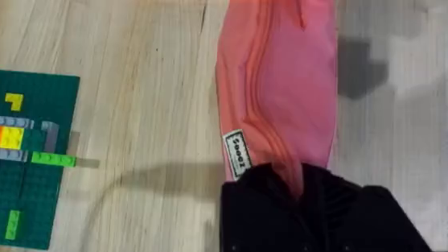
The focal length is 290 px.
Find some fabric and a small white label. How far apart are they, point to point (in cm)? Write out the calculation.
Fabric: at (277, 55), depth ≈ 19.6 cm
Small white label: at (239, 158), depth ≈ 19.3 cm
Offset in the image plane ≈ 7.3 cm
Depth offset = 19.6 − 19.3 = 0.3 cm
Distance = √(offset in the image plane² + depth offset²) = √(7.3² + 0.3²) = 7.3 cm
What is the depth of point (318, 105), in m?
0.197
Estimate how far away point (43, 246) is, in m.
0.257
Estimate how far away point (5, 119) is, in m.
0.220
